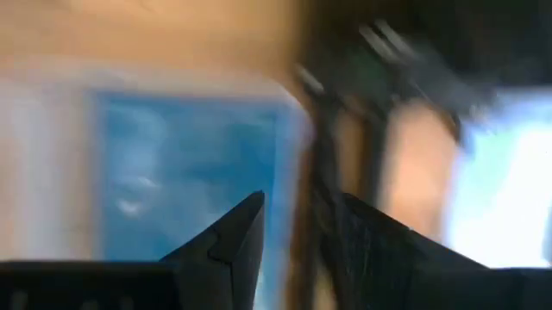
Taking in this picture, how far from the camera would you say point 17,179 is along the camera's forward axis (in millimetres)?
197

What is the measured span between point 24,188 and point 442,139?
37.1cm

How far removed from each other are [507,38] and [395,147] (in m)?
0.179

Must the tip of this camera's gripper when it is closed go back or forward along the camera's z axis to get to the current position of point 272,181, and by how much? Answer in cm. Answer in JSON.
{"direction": "forward", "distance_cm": 14.0}

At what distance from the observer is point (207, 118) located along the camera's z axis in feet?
0.734

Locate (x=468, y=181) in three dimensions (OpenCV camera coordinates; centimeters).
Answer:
(22.3, 3.0, 32.2)

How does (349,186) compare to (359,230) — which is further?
(349,186)

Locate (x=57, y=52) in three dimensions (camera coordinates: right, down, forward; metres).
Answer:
(-0.149, -0.070, 0.188)

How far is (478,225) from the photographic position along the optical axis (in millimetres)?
343

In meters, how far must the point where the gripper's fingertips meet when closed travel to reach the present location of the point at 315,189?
0.147

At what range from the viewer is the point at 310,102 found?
0.244 meters

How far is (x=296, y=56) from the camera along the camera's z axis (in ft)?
0.763

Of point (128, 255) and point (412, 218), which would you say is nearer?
point (128, 255)

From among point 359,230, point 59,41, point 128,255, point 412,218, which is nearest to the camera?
point 359,230

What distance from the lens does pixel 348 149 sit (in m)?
0.256

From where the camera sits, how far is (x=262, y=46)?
22.4 centimetres

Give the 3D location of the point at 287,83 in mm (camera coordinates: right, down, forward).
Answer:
(10, -61, 235)

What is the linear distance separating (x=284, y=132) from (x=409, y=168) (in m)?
0.141

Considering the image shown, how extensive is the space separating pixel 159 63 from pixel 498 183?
0.395m

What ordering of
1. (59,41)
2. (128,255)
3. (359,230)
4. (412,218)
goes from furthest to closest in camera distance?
(412,218) → (128,255) → (59,41) → (359,230)

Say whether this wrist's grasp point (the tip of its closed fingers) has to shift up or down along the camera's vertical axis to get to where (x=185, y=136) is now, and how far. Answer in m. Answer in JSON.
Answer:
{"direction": "up", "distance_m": 0.034}

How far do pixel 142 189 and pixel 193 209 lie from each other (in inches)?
1.71

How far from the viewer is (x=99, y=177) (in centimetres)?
21.1

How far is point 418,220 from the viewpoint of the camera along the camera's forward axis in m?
0.309

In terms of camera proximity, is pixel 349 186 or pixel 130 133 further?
pixel 349 186

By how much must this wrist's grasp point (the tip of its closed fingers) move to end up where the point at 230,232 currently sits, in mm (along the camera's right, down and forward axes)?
(-21, 0, -42)

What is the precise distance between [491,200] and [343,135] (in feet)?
0.765
